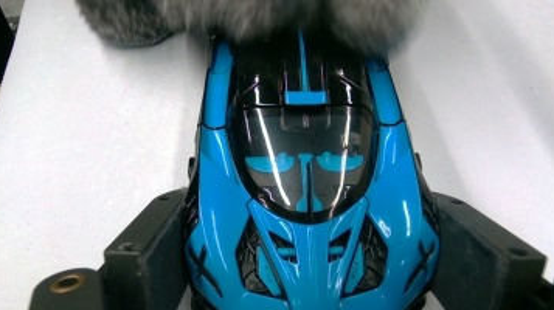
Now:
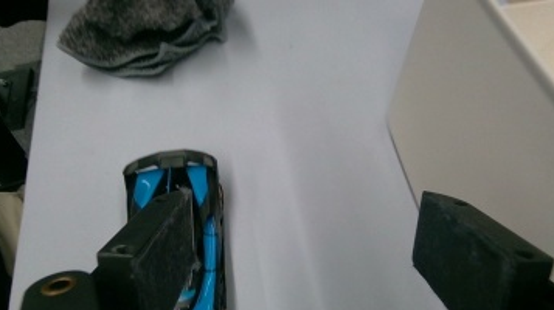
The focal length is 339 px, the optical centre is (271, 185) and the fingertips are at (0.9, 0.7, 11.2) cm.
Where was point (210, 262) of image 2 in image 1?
[387, 113]
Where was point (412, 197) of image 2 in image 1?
out of view
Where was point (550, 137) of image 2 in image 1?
out of view
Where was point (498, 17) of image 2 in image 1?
out of view
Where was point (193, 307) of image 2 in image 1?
[366, 186]
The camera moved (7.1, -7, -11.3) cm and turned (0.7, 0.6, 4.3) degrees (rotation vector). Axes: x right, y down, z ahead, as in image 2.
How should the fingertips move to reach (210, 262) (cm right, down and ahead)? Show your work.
In image 1: (387, 113)
Lens distortion: small
Corrected for the turn = (387, 113) rotated by (-0.7, -0.6, -4.3) degrees = (377, 109)
Shift in x = 377 - 210 = 167 px
Pixels from centre = 377 - 271 = 106 px
Depth = (focal length × move right - pixels from centre × move ahead) / shift = (339 × 7.1 - 106 × (-11.3)) / 167 = (2406.9 - (-1197.8)) / 167 = 3604.7 / 167 = 21.6 cm
Right of the camera = (x - centre x) × depth / focal length = (210 - 271) × 21.6 / 339 = -3.9 cm
Down from the camera = (y - centre y) × depth / focal length = (262 - 185) × 21.6 / 339 = 4.9 cm
Offset = (right, down, depth) - fingertips = (-3.9, 4.9, 21.6) - (0.9, 0.7, 11.2) = (-4.8, 4.2, 10.4) cm
Between the fingers? no
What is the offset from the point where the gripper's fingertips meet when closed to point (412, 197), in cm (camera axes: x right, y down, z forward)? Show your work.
In image 1: out of view, so can't triangulate
Depth by eye ≈ 26.1 cm
Right of the camera = (x - centre x) × depth / focal length = (412 - 271) × 26.1 / 339 = 10.9 cm
Down from the camera = (y - centre y) × depth / focal length = (197 - 185) × 26.1 / 339 = 0.9 cm
Offset = (right, down, depth) - fingertips = (10.9, 0.9, 26.1) - (0.9, 0.7, 11.2) = (10.0, 0.2, 14.9) cm
Between the fingers? no
